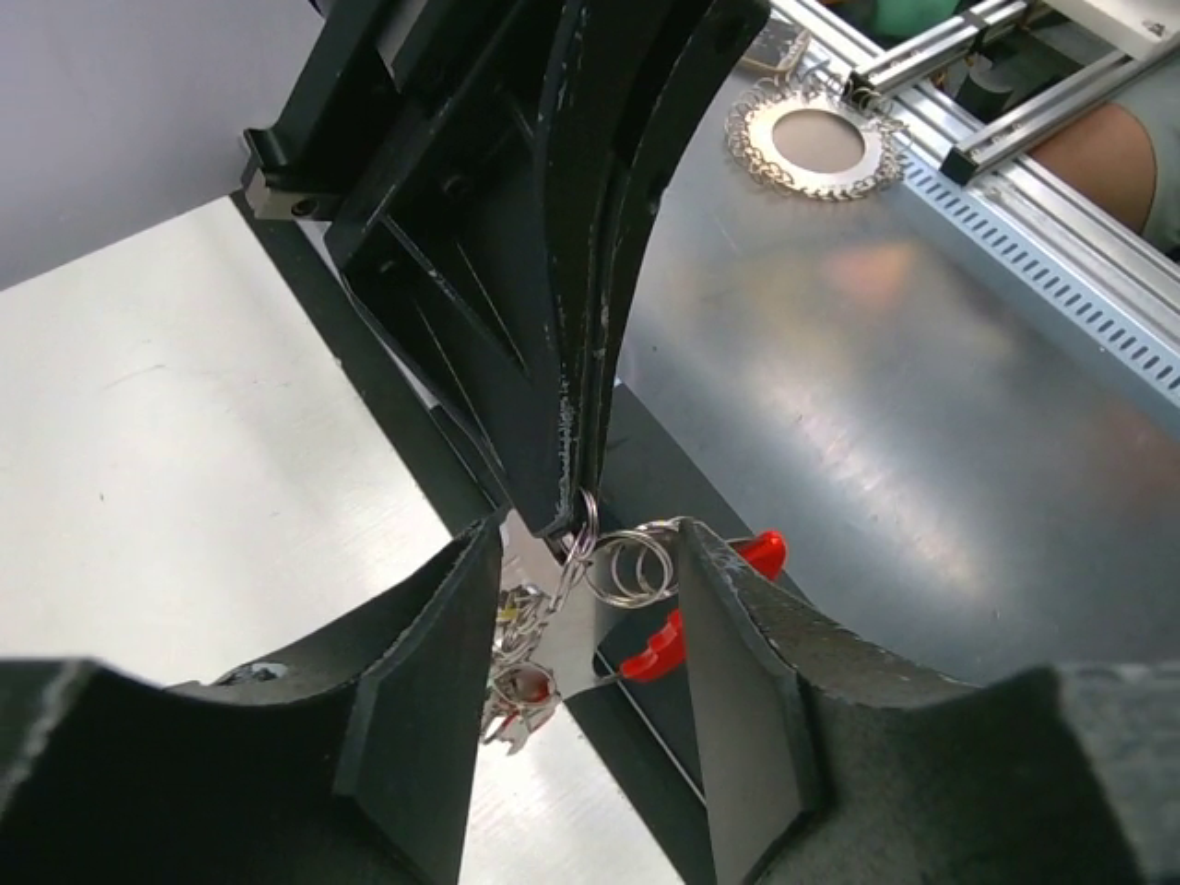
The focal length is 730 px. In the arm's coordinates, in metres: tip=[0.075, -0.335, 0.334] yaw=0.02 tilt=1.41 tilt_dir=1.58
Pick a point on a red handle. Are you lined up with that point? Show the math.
Red handle: pixel (764, 552)
Where the gripper would land if it went straight down: (581, 609)
Offset right in the picture ≈ 0.057 m
Offset up in the picture ≈ 0.025 m
Picture right, in the arm's axes = (cos(yaw), sin(yaw)) = (cos(0.02), sin(0.02)) = (1.000, 0.020)
Picture up, in the arm's axes = (-sin(yaw), cos(yaw)) = (-0.020, 1.000)
Move = offset right × picture right + offset up × picture up = 0.057 × (1.000, 0.020) + 0.025 × (-0.020, 1.000) = (0.057, 0.026) m
Goal = tip + move = (0.075, -0.335) + (0.057, 0.026) = (0.132, -0.309) m
Length of the move = √(0.057² + 0.026²) = 0.063 m
Lined up (within 0.02 m)? 0.063 ≥ 0.02, so no
